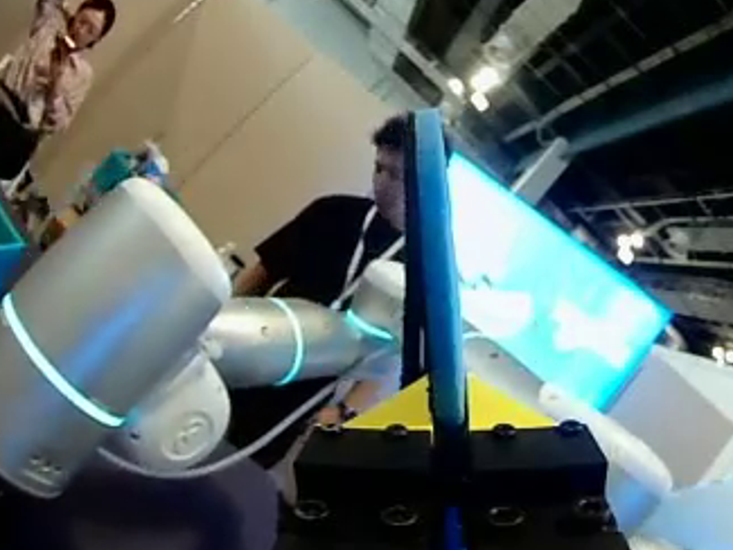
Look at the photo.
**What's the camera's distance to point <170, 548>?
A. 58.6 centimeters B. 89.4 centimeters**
A

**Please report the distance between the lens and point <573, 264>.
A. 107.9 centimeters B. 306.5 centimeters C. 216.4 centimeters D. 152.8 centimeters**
D

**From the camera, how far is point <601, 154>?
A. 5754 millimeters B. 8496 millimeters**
A

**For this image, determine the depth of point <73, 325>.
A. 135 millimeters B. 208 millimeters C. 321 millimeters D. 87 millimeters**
B

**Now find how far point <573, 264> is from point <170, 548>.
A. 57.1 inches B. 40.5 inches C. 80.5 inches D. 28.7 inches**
A

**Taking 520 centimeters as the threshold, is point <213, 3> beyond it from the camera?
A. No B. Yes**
A

